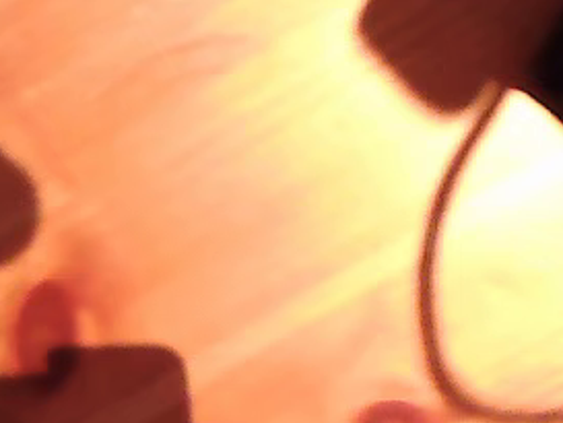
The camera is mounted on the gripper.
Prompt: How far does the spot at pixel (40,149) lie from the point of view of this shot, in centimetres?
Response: 21.1 cm.

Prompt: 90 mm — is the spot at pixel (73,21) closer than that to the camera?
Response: No.

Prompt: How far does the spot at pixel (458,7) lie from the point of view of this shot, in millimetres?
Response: 211 mm.

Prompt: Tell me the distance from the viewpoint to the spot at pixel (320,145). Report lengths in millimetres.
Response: 214 mm.

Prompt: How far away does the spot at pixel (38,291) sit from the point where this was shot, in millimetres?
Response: 215 mm.

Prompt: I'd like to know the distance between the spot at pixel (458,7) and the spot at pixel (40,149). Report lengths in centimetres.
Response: 9.7 cm.

